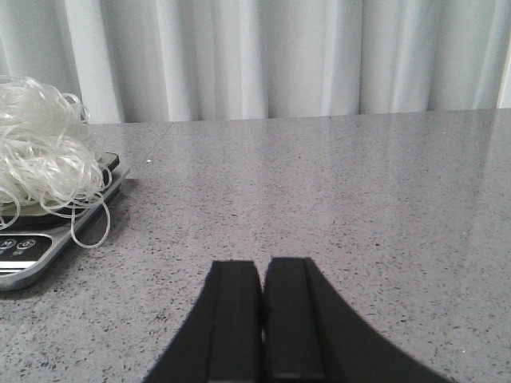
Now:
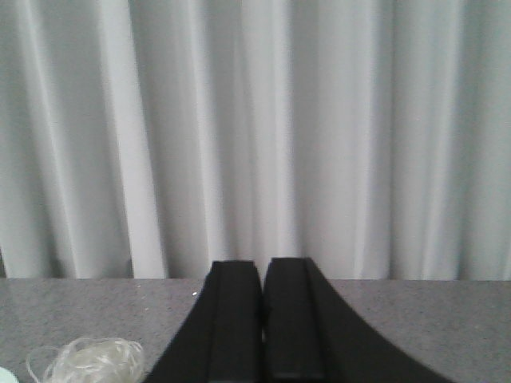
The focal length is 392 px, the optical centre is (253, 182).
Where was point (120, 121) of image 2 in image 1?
out of view
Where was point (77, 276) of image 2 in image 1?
hidden
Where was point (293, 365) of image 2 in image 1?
on the gripper
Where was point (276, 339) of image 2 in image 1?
on the gripper
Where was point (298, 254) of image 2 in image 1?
[263, 96]
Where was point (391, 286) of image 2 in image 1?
[360, 120]
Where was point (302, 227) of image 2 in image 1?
[266, 65]
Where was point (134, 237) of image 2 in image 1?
[84, 82]
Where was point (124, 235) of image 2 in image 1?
[73, 87]
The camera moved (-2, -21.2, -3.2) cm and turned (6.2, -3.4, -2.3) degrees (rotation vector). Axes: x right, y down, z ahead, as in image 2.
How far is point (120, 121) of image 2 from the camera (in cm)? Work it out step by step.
Same point in image 1: out of view, so can't triangulate
Estimated depth ≈ 67.3 cm
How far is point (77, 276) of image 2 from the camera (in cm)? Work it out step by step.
Same point in image 1: hidden, so can't triangulate
Estimated depth ≈ 76.8 cm
